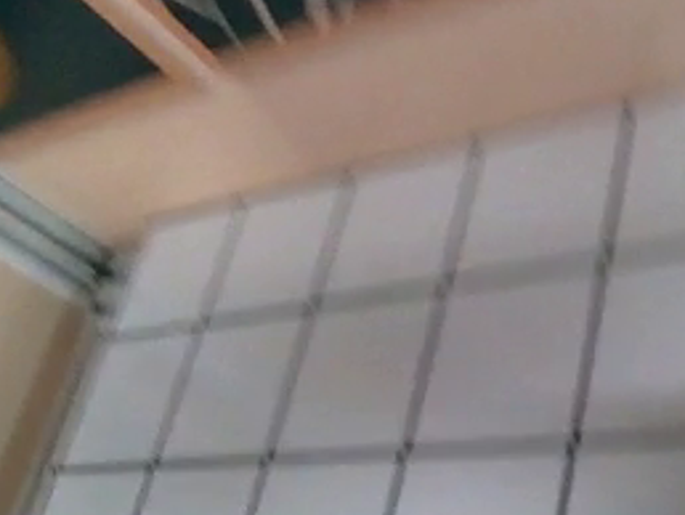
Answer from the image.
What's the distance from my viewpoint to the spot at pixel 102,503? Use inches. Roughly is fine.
Approx. 27 inches

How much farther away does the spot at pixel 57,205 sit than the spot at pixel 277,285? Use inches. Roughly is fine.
Approx. 6 inches

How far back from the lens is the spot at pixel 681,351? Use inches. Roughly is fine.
Approx. 18 inches

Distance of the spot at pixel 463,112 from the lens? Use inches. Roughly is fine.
Approx. 24 inches

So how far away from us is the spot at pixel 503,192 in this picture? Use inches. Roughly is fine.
Approx. 23 inches

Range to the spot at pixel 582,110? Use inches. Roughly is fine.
Approx. 23 inches

